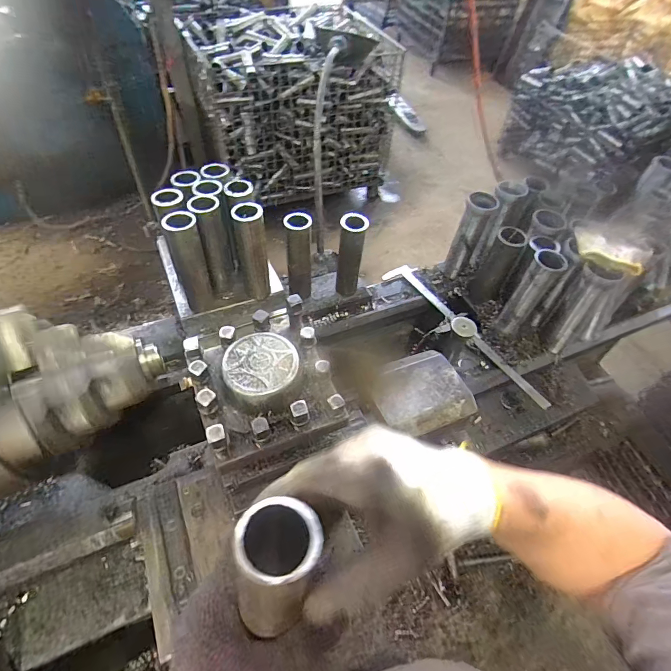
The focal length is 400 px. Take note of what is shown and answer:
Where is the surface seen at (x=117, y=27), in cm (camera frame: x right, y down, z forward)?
(-90.5, -127.9, 167.8)

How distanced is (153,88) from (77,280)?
975 millimetres

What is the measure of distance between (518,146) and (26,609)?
2.94 metres

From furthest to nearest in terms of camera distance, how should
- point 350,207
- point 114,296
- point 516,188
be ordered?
point 350,207 > point 114,296 > point 516,188

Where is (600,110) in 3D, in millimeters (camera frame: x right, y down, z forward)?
(1314, -1117, 2009)

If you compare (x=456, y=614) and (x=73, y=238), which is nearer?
(x=456, y=614)

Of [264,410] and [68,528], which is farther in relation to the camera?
[68,528]

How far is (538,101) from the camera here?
2.31m

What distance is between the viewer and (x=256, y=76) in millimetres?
1744

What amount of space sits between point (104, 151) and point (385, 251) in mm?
1616

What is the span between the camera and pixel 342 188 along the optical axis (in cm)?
227.2

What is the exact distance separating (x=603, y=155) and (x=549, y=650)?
211.9 cm

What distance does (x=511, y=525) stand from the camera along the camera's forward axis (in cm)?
27.5

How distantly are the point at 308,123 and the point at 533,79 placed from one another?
1.35 meters

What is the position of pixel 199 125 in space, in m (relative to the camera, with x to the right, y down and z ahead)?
(-0.692, -1.069, 2.062)

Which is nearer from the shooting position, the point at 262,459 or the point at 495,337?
the point at 262,459

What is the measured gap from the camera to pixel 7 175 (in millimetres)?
2052

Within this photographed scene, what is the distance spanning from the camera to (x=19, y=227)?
2115mm

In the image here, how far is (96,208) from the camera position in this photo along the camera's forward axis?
2.24m

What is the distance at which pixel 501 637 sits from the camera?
1192 mm

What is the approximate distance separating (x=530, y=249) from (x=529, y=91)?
7.038 ft

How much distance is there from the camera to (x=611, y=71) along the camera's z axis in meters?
2.01

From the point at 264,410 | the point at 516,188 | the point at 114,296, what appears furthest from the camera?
the point at 114,296
